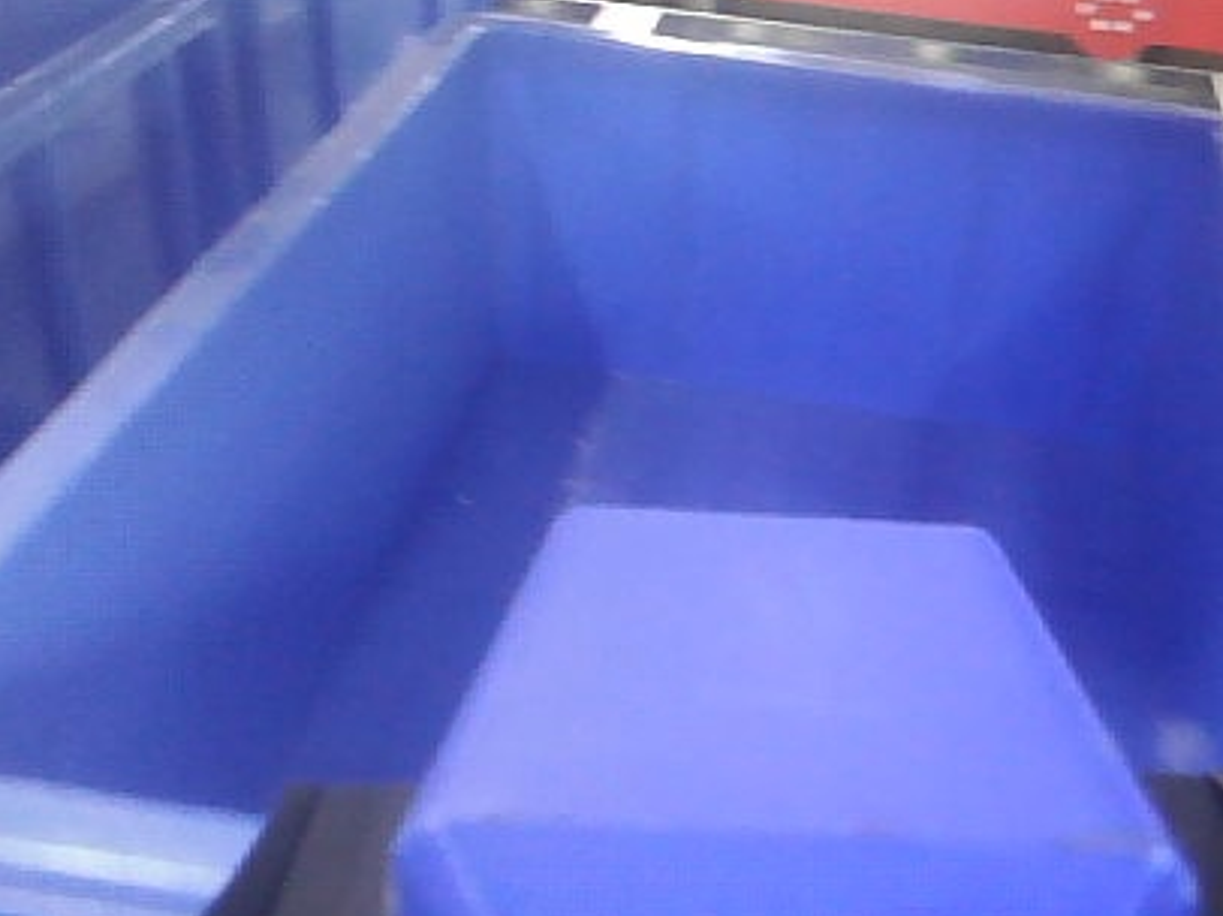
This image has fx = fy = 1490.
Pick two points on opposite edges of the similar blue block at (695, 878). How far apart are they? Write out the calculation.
Real size ≈ 3.9 cm
Endpoints: (393, 878), (1191, 878)
Size in pixels = 1191 - 393 = 798 px
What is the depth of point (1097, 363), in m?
0.679
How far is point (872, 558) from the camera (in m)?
0.107
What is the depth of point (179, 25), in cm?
64.3
